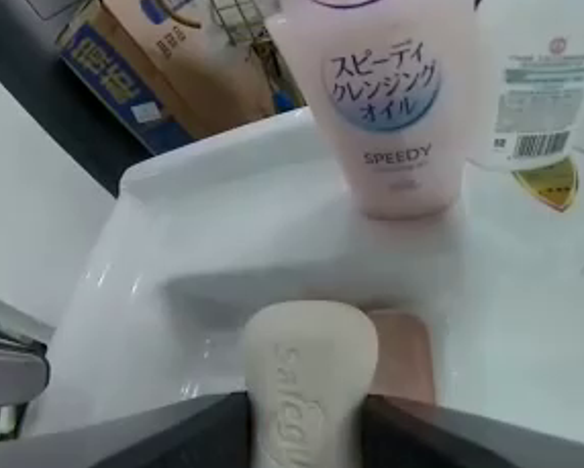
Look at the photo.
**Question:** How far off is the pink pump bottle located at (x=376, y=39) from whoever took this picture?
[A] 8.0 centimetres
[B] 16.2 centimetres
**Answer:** A

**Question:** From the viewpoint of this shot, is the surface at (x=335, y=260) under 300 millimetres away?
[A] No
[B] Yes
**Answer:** B

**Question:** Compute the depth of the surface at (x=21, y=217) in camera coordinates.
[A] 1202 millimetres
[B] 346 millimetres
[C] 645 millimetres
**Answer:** B

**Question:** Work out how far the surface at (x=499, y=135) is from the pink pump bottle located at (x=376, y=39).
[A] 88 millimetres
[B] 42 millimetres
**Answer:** A

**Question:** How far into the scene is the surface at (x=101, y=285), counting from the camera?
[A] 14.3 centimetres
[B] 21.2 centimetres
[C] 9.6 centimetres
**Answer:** B

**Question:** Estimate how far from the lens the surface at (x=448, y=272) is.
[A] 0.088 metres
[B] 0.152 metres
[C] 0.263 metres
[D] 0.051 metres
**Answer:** B

